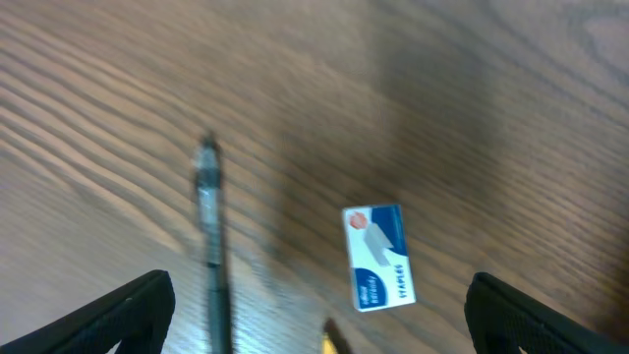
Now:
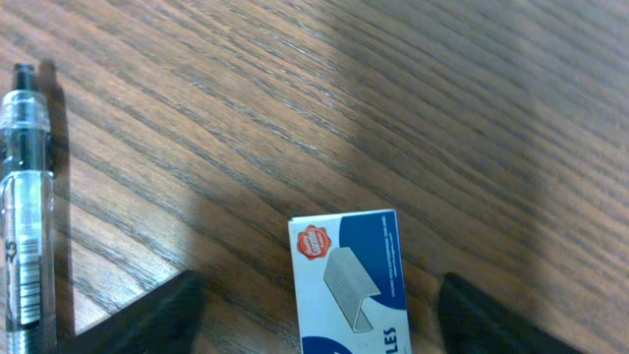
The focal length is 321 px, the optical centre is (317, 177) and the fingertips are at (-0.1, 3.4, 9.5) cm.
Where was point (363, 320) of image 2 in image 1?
[384, 259]
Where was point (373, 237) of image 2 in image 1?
[388, 218]
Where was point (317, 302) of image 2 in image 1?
[361, 250]
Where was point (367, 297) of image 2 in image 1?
[386, 248]
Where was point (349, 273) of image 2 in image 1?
[376, 236]
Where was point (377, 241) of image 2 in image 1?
[391, 220]
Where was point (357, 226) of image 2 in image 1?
[380, 213]
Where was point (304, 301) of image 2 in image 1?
[354, 250]
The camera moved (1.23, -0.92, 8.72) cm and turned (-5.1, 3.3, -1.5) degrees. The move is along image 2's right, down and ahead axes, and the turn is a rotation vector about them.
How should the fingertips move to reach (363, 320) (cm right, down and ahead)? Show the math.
Same point in image 1: (384, 259)
Lens distortion: small
Without the rotation = (384, 259) rotated by (5.1, -3.3, 1.5) degrees = (362, 230)
Disparity in y = 230 - 320 = -90 px
Pixels from centre = 230 - 177 = 53 px
Depth = (focal length * move down - pixels from centre * move ahead) / disparity = (321 * (-0.92) - 53 * 8.72) / (-90) = (-295.32 - 462.16) / (-90) = -757.48 / (-90) = 8.4 cm
Right of the camera = (x - centre x) * depth / focal length = (363 - 317) * 8.4 / 321 = 1.2 cm
Down from the camera = (y - centre y) * depth / focal length = (320 - 177) * 8.4 / 321 = 3.7 cm
From the fingertips = (right, down, depth) - fingertips = (1.2, 3.7, 8.4) - (-0.1, 3.4, 9.5) = (1.3, 0.3, -1.1) cm
Between the fingers? yes
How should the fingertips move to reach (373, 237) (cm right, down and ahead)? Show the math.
Same point in image 1: (388, 218)
Lens distortion: small
Without the rotation = (388, 218) rotated by (5.1, -3.3, 1.5) degrees = (368, 190)
Disparity in y = 190 - 237 = -47 px
Pixels from centre = 190 - 177 = 13 px
Depth = (focal length * move down - pixels from centre * move ahead) / disparity = (321 * (-0.92) - 13 * 8.72) / (-47) = (-295.32 - 113.36) / (-47) = -408.68 / (-47) = 8.7 cm
Right of the camera = (x - centre x) * depth / focal length = (373 - 317) * 8.7 / 321 = 1.5 cm
Down from the camera = (y - centre y) * depth / focal length = (237 - 177) * 8.7 / 321 = 1.6 cm
From the fingertips = (right, down, depth) - fingertips = (1.5, 1.6, 8.7) - (-0.1, 3.4, 9.5) = (1.6, -1.8, -0.8) cm
Between the fingers? no
